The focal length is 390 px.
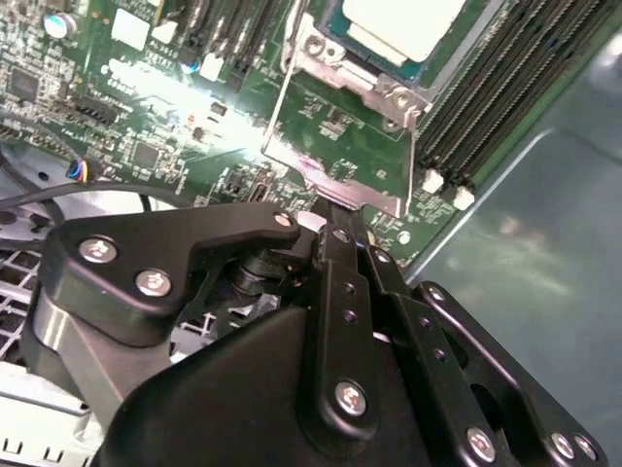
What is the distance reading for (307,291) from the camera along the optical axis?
0.101 meters

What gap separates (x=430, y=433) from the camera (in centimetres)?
7.2

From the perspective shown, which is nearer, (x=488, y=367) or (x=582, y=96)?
(x=488, y=367)

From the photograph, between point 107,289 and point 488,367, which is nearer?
point 107,289

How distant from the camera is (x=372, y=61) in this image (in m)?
0.169

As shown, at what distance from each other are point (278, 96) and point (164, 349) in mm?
138

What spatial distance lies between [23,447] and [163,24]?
21.0 centimetres

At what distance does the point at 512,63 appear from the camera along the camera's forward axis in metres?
0.174

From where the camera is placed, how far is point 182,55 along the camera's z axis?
0.154 metres

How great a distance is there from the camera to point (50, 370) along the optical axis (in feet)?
0.256

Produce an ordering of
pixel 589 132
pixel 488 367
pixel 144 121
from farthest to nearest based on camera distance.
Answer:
pixel 144 121
pixel 589 132
pixel 488 367

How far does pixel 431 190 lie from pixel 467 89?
50mm

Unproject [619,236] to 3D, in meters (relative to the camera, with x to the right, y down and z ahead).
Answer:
(0.111, 0.002, 0.136)

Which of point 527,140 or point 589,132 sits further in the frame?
point 527,140

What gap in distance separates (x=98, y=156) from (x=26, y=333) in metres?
0.139

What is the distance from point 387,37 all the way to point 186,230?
0.409ft

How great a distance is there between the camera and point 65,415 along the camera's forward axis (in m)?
0.179

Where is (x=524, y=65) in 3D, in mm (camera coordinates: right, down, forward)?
(99, -76, 175)

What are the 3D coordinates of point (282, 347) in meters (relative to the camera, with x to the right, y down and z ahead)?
(-0.006, 0.024, 0.078)

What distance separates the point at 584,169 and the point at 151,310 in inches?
6.87

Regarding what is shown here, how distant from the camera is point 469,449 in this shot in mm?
65

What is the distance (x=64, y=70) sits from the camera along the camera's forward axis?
17.2 centimetres

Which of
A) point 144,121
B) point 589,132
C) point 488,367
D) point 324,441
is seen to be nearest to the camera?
point 324,441
